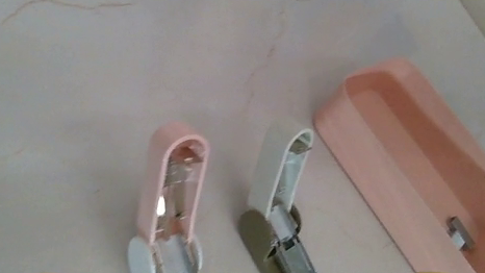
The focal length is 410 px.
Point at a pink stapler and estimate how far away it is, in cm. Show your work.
Position in the image: (163, 252)
Edge pixels: (128, 251), (200, 250)
Apparent span = √((200 − 128)² + (251 − 250)²) = 72 px
Physical span ≈ 3.4 cm
Depth = focal length × physical span ÷ apparent span = 410 × 3.4 ÷ 72 = 19.4 cm
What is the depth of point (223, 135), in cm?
27.3
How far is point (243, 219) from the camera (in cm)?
23.4
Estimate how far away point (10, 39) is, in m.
0.229
